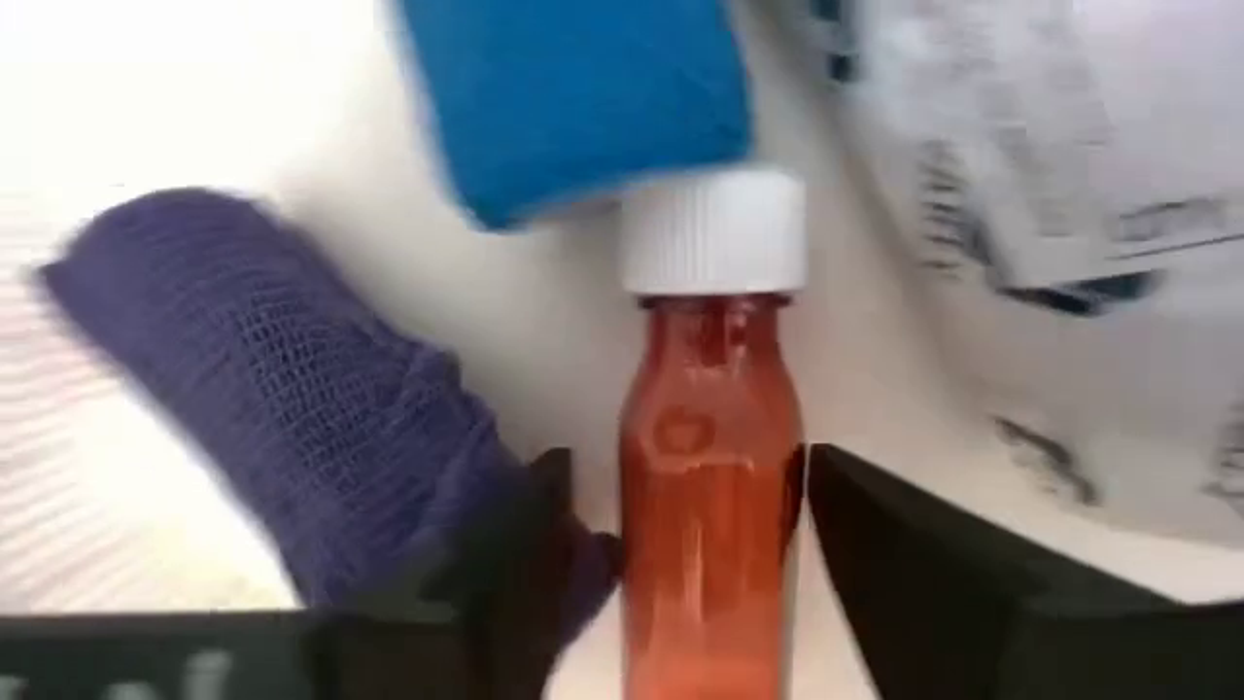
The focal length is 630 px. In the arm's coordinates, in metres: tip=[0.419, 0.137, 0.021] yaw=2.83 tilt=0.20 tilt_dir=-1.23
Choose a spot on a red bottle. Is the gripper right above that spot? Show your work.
Red bottle: at (710, 485)
Where the gripper would land: (685, 465)
Error right in the image: about 0.005 m
Error up in the image: about 0.005 m (measured parallel to the ground, though from here the point appears below the landing spot)
Image right, in the arm's axes = (cos(yaw), sin(yaw)) = (cos(2.83), sin(2.83)) = (-0.952, 0.307)
Image up, in the arm's axes = (-sin(yaw), cos(yaw)) = (-0.307, -0.952)
Move = error right * image right + error up * image up = 0.005 * (-0.952, 0.307) + 0.005 * (-0.307, -0.952) = (-0.006, -0.003) m
New position = tip + move = (0.419, 0.137) + (-0.006, -0.003) = (0.413, 0.134) m
Distance to move = sqrt((-0.006)^2 + (-0.003)^2) = 0.007 m
Lined up (within 0.02 m)? 0.007 < 0.02, so yes
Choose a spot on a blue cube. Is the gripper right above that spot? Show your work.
Blue cube: at (574, 88)
Where the gripper would land: (685, 465)
Error right in the image: about -0.012 m
Error up in the image: about 0.057 m
Image right, in the arm's axes = (cos(yaw), sin(yaw)) = (cos(2.83), sin(2.83)) = (-0.952, 0.307)
Image up, in the arm's axes = (-sin(yaw), cos(yaw)) = (-0.307, -0.952)
Move = error right * image right + error up * image up = -0.012 * (-0.952, 0.307) + 0.057 * (-0.307, -0.952) = (-0.006, -0.058) m
New position = tip + move = (0.419, 0.137) + (-0.006, -0.058) = (0.413, 0.079) m
Distance to move = sqrt((-0.006)^2 + (-0.058)^2) = 0.058 m
Lined up (within 0.02 m)? 0.058 >= 0.02, so no
